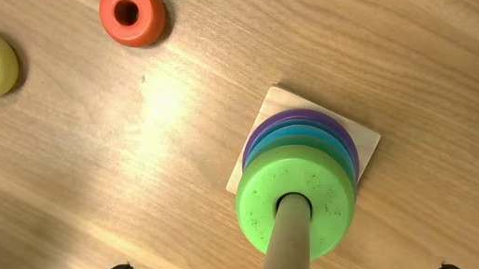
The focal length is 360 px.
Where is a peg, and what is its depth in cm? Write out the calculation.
Location: (288, 254)
Opposite edges: (265, 254), (309, 265)
Size in the image = sqrt((309 - 265)**2 + (265 - 254)**2) = 45 px
Actual size ~ 1.4 cm
Distance = focal length * actual size / size in the image = 360 * 1.4 / 45 = 11.2 cm
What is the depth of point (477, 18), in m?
0.244
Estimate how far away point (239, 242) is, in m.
0.289
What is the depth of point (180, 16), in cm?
25.5
